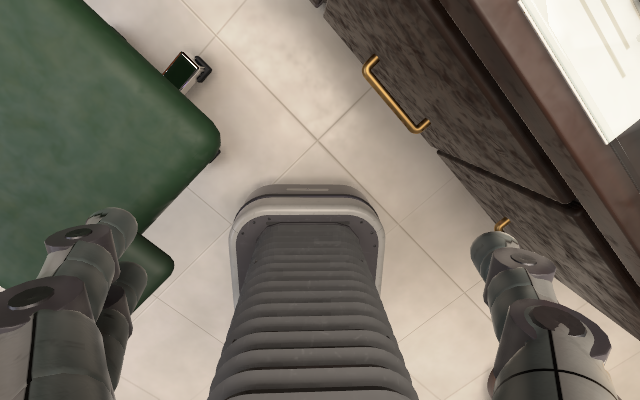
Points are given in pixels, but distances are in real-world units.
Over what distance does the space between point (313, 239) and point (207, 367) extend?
990 millimetres

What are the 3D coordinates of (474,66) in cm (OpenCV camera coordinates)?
(19.9, -17.2, 40.2)

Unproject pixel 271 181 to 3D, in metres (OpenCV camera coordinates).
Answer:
(-0.174, -0.067, 1.119)

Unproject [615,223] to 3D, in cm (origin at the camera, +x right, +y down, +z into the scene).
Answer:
(35.1, 2.8, 37.0)

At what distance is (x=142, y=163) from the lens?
510mm

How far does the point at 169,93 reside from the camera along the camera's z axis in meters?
0.496

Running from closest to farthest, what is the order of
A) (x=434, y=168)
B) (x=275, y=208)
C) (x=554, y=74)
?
(x=554, y=74) → (x=275, y=208) → (x=434, y=168)

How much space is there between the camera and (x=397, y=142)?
1096mm

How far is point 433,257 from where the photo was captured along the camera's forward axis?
4.130 ft

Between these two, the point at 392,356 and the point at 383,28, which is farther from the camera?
the point at 383,28

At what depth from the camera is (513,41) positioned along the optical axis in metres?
0.292

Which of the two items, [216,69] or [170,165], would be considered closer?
[170,165]

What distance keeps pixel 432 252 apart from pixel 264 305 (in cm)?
89.4

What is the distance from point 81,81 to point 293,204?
551mm

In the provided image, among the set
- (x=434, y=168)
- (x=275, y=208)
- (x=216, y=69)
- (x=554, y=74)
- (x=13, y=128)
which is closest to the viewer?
(x=554, y=74)

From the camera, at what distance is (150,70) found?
1.612 ft

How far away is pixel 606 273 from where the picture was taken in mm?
554

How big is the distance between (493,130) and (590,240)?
0.242 m

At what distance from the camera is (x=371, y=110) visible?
1055 mm

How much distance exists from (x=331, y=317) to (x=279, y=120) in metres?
0.723

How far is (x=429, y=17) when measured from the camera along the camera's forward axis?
0.385 m

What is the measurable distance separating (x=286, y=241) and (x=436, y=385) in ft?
4.033

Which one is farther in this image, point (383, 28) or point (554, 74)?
point (383, 28)
